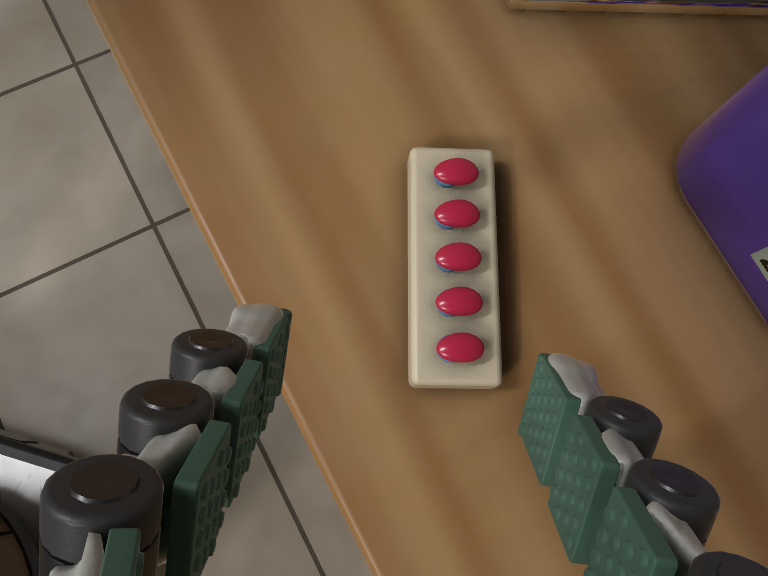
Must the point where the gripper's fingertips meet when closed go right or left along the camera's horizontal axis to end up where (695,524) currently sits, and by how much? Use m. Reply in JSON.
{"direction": "right", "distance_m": 0.044}

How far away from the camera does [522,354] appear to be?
276mm

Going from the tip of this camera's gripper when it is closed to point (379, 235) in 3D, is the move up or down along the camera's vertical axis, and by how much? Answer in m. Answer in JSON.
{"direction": "up", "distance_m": 0.048}

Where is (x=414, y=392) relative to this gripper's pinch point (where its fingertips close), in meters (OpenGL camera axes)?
(0.007, -0.016, -0.122)

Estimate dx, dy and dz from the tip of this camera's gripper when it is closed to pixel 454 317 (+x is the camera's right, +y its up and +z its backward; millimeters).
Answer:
(22, 14, -116)

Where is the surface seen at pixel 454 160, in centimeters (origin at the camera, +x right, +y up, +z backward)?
(2.8, 5.2, -27.0)

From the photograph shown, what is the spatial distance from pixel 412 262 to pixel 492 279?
0.033 meters

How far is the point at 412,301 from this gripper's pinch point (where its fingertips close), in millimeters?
119

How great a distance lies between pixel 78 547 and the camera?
0.267 feet

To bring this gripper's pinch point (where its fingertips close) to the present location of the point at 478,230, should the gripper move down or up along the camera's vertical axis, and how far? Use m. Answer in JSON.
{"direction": "up", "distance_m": 0.049}

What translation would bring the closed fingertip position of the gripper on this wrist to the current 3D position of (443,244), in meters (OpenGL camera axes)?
(0.018, 0.044, -0.123)

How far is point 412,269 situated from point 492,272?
3.2cm

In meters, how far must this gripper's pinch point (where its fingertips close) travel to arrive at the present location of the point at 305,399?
0.125

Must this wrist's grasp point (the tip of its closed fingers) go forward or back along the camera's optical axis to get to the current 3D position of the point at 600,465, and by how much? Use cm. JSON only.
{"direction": "back", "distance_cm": 3.0}

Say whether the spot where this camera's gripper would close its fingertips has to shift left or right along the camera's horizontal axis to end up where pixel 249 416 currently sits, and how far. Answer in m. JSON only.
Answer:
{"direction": "left", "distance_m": 0.030}

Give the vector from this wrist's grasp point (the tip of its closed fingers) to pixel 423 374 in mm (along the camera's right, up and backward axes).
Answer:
(10, -7, -110)

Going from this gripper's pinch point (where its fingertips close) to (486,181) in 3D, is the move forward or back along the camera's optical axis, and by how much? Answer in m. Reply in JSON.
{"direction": "forward", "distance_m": 0.131}

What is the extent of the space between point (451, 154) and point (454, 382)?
0.311 ft

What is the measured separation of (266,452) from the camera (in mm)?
1029

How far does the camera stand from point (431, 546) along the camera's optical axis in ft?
0.838
